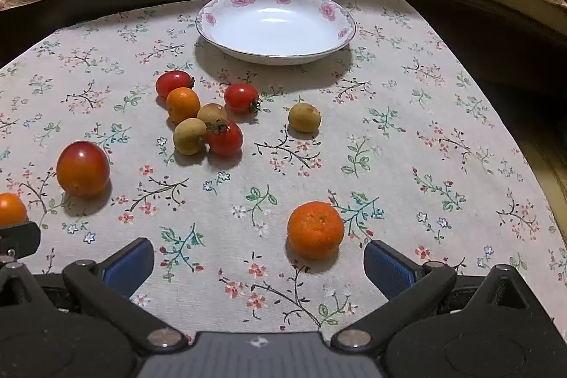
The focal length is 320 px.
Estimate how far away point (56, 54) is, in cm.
35.5
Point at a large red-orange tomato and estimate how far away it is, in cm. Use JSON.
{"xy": [83, 162], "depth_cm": 20.6}
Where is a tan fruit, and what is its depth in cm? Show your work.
Position in the image: (189, 133)
Edge pixels: (190, 117), (190, 155)
Apparent size = 155 - 117 = 38 px
Real size ~ 2.9 cm
Depth = focal length * real size / apparent size = 320 * 2.9 / 38 = 24.4 cm
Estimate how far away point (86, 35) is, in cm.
38.3
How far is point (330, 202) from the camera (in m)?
0.231
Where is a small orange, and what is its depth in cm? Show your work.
Position in the image: (314, 225)
Edge pixels: (316, 201), (316, 259)
Apparent size = 259 - 201 = 58 px
Real size ~ 3.6 cm
Depth = focal length * real size / apparent size = 320 * 3.6 / 58 = 19.9 cm
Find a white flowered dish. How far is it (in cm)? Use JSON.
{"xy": [261, 25], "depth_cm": 37.6}
